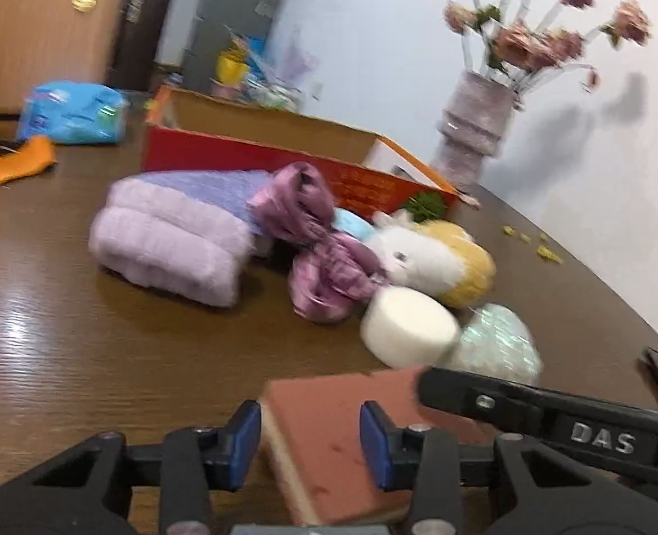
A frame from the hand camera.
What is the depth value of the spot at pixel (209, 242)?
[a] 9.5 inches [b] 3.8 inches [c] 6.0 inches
[a]
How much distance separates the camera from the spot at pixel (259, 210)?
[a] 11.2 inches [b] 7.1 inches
[a]
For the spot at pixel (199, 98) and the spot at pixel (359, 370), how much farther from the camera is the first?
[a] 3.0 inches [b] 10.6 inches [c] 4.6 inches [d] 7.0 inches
[b]
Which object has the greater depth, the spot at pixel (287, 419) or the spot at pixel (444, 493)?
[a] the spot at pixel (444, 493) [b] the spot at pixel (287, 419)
[b]
